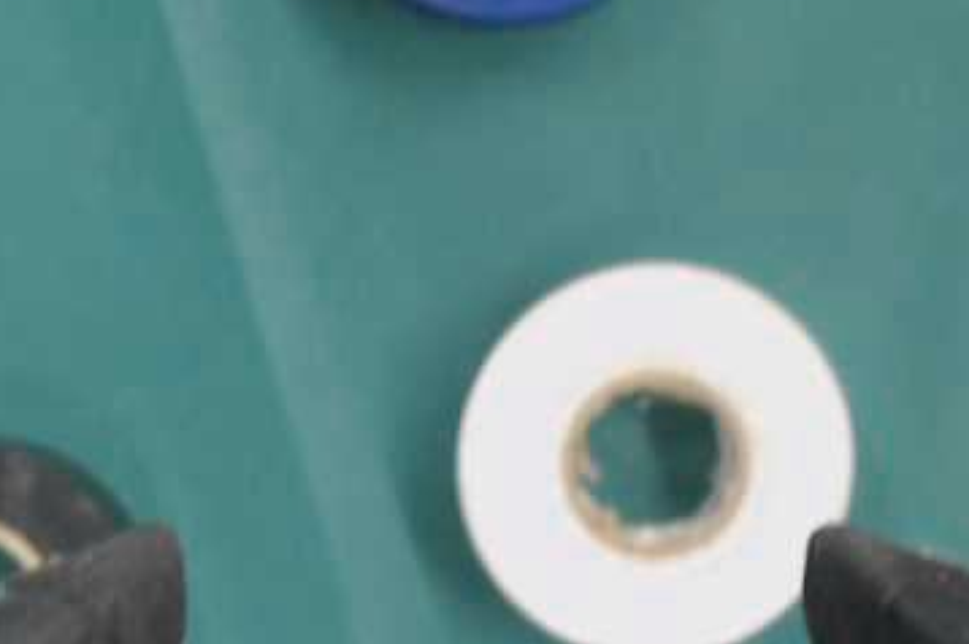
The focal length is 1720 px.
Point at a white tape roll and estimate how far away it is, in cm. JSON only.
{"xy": [531, 447], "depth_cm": 33.8}
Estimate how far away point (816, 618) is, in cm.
16.1
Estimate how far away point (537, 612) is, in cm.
34.1
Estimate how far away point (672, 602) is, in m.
0.341
